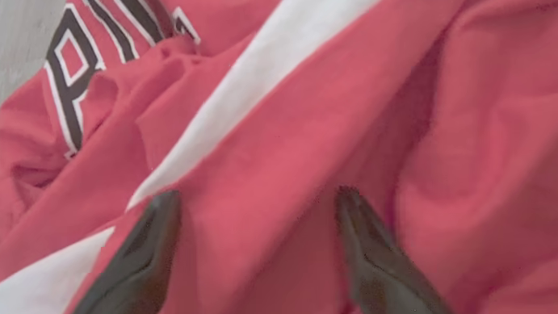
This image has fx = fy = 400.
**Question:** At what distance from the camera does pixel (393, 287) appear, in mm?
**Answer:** Pixel (393, 287) sits about 76 millimeters away.

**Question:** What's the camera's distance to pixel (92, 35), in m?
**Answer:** Looks like 0.139 meters.

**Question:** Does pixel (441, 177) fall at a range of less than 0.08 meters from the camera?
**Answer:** nope

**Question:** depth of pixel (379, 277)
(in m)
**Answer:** It's 0.078 meters away.

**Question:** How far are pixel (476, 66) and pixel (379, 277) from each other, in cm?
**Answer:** Looks like 5.2 centimeters.

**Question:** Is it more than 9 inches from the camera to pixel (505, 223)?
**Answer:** nope

